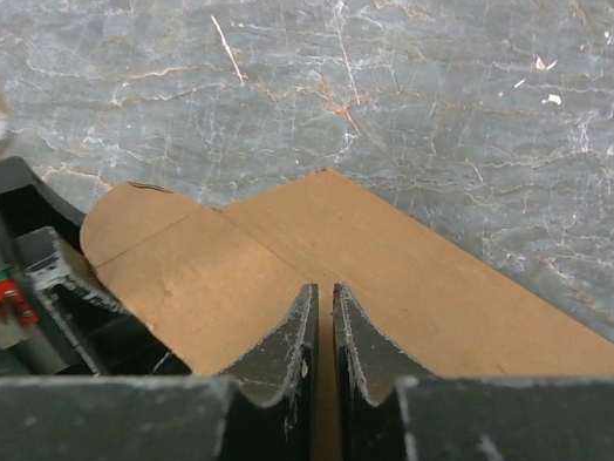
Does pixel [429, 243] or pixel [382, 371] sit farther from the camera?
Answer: Pixel [429, 243].
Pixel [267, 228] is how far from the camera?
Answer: About 18.3 centimeters.
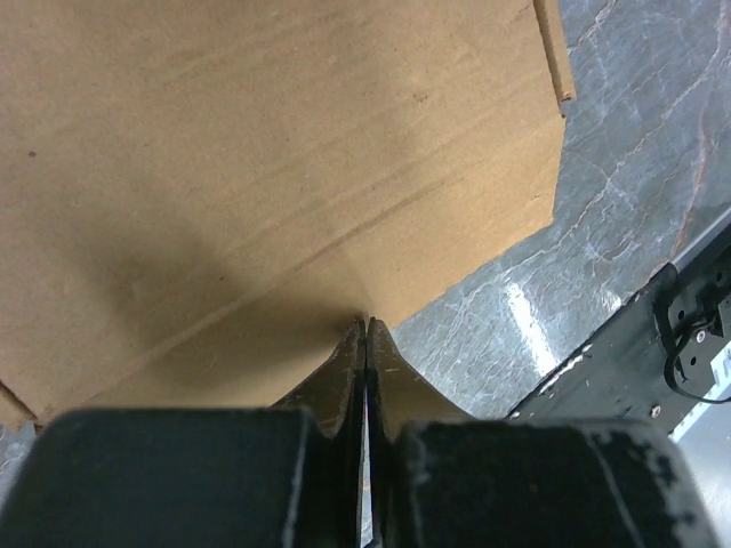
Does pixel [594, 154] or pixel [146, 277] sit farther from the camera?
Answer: Pixel [594, 154].
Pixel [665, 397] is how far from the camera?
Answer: About 29.4 centimeters.
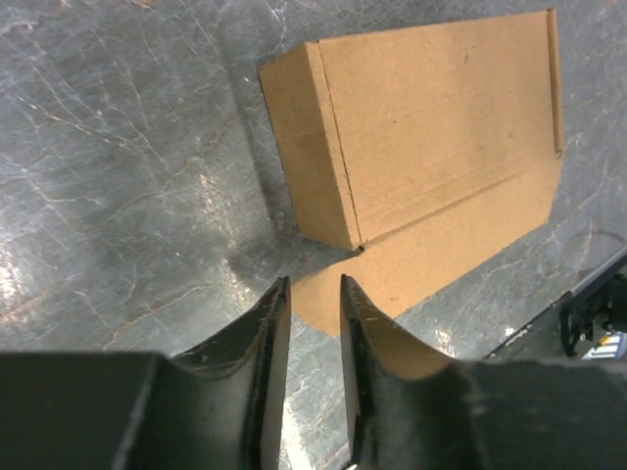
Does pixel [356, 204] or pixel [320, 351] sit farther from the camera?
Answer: Pixel [320, 351].
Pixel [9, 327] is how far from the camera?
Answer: About 15.1 centimeters.
